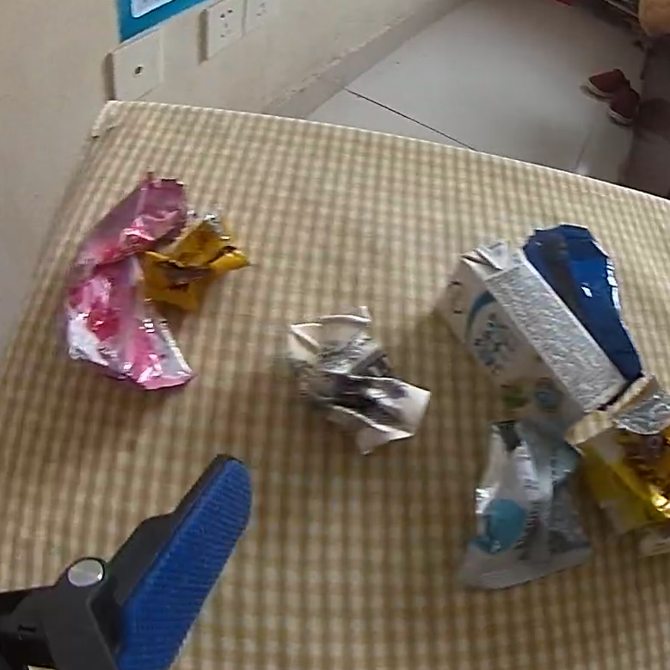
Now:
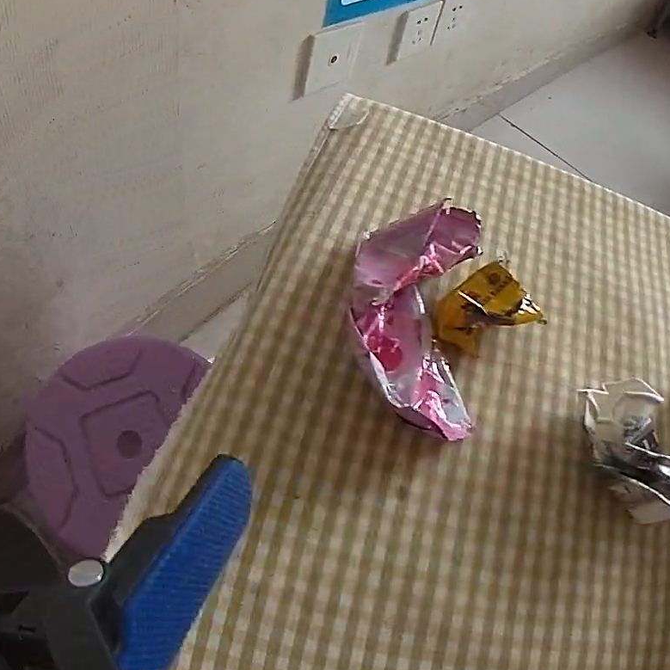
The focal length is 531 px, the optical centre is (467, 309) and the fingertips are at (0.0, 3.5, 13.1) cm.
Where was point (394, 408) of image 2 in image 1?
[109, 370]
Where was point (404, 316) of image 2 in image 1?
[124, 287]
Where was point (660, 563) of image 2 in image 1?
[411, 496]
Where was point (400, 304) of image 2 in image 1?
[122, 276]
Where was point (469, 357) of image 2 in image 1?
[191, 313]
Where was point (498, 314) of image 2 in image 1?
[196, 266]
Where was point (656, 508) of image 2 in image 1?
[368, 434]
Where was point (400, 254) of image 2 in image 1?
[112, 232]
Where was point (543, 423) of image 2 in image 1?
[265, 366]
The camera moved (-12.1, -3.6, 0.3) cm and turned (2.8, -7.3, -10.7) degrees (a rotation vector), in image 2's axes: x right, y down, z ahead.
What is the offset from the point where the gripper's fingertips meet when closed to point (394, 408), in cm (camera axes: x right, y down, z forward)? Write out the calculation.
In image 1: (109, 370)
Lens distortion: too large to triangulate
Estimated depth ~ 21.1 cm
Right of the camera = (x - centre x) * depth / focal length = (394 - 467) * 21.1 / 531 = -2.9 cm
Down from the camera = (y - centre y) * depth / focal length = (408 - 309) * 21.1 / 531 = 3.9 cm
From the fingertips = (right, down, depth) - fingertips = (-2.9, 3.9, 21.1) - (0.0, 3.5, 13.1) = (-2.9, 0.4, 8.0) cm
If I closed now, would that point be between the fingertips? no
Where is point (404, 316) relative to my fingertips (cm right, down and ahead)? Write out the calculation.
In image 1: (124, 287)
Lens distortion: too large to triangulate
Estimated depth ~ 26.8 cm
Right of the camera = (x - centre x) * depth / focal length = (404 - 467) * 26.8 / 531 = -3.2 cm
Down from the camera = (y - centre y) * depth / focal length = (316 - 309) * 26.8 / 531 = 0.4 cm
From the fingertips = (right, down, depth) - fingertips = (-3.2, 0.4, 26.8) - (0.0, 3.5, 13.1) = (-3.2, -3.1, 13.7) cm
If I closed now, would that point be between the fingertips? no
